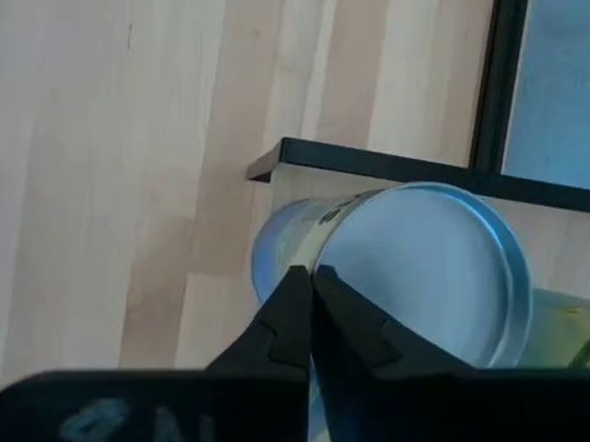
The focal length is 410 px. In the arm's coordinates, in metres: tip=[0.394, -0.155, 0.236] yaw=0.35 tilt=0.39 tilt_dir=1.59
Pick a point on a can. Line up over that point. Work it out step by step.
Can: at (586, 335)
Spot straight below the gripper: (239, 247)
Gap right in the picture ~ 0.099 m
Gap up in the picture ~ -0.019 m
Picture right, in the arm's axes = (cos(yaw), sin(yaw)) = (cos(0.35), sin(0.35)) = (0.939, 0.343)
Picture up, in the arm's axes = (-sin(yaw), cos(yaw)) = (-0.343, 0.939)
Move = gap right * picture right + gap up * picture up = 0.099 * (0.939, 0.343) + (-0.019) * (-0.343, 0.939) = (0.099, 0.016) m
Goal = tip + move = (0.394, -0.155) + (0.099, 0.016) = (0.493, -0.139) m
Distance to move = sqrt(0.099**2 + 0.016**2) = 0.100 m
Lined up already (within 0.02 m)? 0.100 >= 0.02, so no
